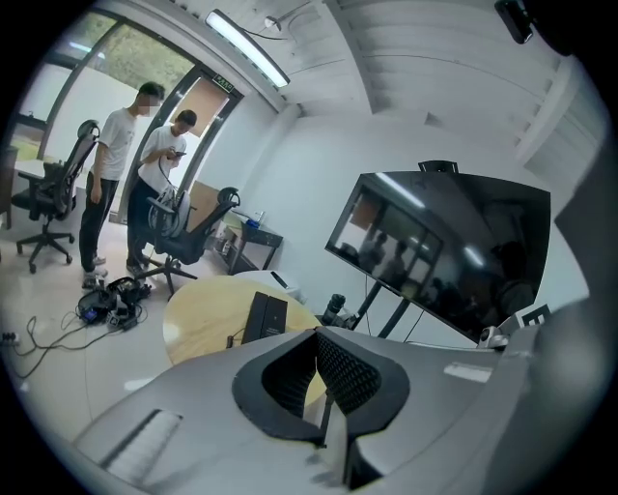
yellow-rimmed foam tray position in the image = No yellow-rimmed foam tray in this image.
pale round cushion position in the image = Can't see any pale round cushion.
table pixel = (198, 320)
